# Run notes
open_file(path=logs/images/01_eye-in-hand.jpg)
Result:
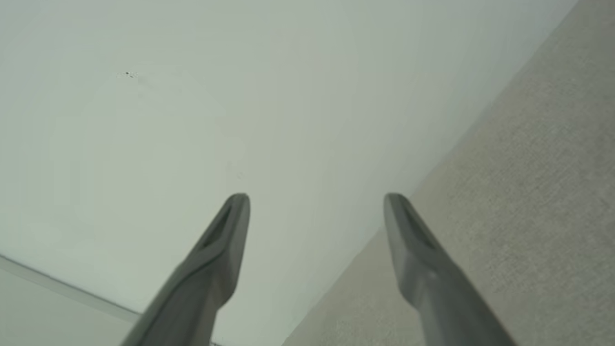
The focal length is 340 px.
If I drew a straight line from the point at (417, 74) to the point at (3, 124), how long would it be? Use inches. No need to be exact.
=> 35 inches
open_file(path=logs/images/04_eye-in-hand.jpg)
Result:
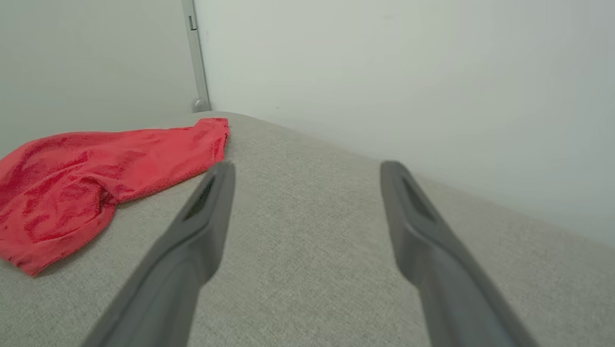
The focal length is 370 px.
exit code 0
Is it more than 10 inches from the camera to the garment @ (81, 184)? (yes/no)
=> yes
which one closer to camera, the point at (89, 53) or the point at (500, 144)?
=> Looks like the point at (500, 144).
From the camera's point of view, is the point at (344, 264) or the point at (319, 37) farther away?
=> The point at (319, 37), by depth.
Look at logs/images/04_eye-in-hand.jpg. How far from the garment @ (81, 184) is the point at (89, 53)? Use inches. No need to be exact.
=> Looks like 21 inches.
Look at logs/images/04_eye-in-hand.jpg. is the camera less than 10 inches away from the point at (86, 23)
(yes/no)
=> no
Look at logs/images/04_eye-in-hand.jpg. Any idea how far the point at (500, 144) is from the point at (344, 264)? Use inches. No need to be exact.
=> Roughly 14 inches in a straight line.
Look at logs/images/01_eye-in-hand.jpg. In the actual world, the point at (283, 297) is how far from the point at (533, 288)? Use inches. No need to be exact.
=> Roughly 30 inches in a straight line.
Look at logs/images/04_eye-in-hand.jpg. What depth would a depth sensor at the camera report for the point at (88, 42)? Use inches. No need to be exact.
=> Roughly 30 inches from the viewpoint.
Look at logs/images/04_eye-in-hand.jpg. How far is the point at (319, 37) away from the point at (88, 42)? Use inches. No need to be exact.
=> Around 20 inches, point to point.
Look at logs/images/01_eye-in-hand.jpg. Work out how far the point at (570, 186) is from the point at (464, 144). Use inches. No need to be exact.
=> ~7 inches
